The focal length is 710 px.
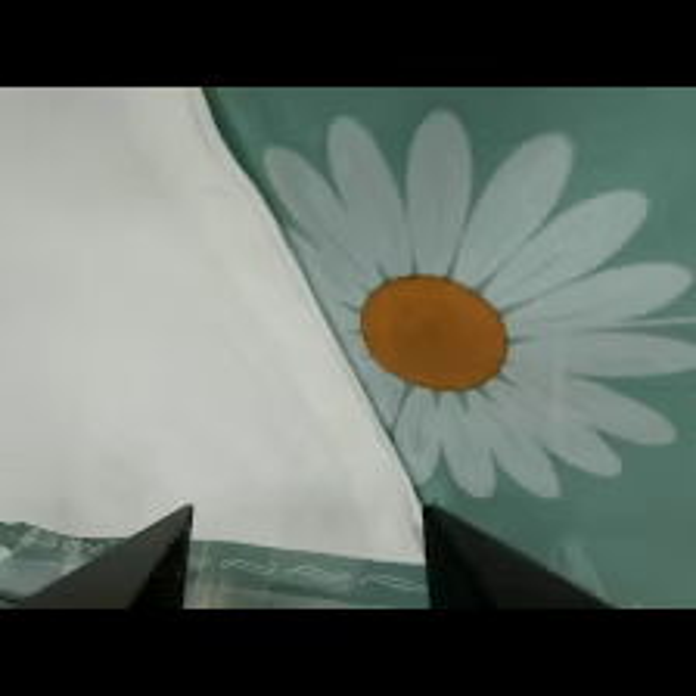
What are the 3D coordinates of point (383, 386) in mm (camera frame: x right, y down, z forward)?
(26, 0, 226)

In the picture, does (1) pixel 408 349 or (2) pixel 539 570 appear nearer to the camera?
(2) pixel 539 570

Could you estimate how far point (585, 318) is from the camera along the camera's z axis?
0.181 m

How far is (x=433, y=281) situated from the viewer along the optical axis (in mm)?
191

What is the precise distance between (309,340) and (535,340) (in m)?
0.068

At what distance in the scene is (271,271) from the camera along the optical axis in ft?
0.688

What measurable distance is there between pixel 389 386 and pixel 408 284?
0.136 feet

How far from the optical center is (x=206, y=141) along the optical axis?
0.190 meters

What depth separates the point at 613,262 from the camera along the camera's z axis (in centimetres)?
16.8

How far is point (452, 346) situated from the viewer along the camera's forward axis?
8.03 inches

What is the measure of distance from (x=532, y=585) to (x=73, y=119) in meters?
0.171

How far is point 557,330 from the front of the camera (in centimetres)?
18.6

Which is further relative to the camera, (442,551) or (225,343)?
(225,343)

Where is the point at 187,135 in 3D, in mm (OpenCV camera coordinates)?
(-31, -67, 191)

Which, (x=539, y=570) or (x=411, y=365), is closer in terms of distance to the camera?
(x=539, y=570)

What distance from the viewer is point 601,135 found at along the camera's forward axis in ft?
0.498

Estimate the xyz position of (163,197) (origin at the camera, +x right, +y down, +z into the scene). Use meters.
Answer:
(-0.041, -0.055, 0.208)

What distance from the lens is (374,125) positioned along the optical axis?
0.554 ft

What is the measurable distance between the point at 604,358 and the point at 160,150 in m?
0.133

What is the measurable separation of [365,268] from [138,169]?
72 mm

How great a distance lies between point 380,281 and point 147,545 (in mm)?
94
